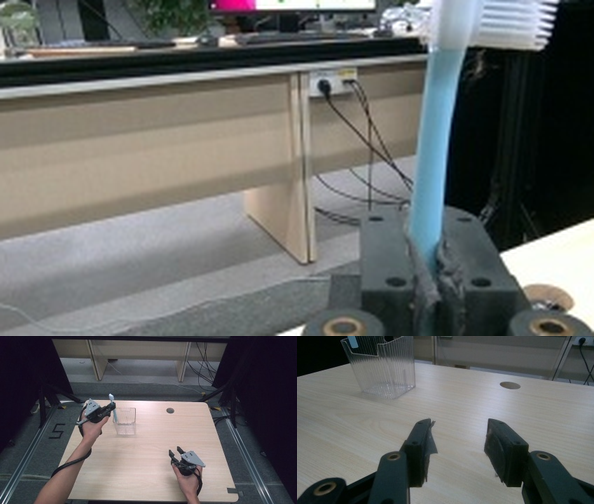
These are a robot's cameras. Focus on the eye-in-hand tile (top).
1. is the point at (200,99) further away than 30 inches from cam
Yes.
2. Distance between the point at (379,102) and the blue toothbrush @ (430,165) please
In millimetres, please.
Approximately 1602 millimetres.
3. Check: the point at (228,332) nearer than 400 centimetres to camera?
Yes.
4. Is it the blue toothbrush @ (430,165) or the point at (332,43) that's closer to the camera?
The blue toothbrush @ (430,165) is the nearer one.
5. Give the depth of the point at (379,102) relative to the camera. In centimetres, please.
Maybe 165.8 centimetres.
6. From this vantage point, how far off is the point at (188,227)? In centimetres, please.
About 216.6 centimetres from the camera.
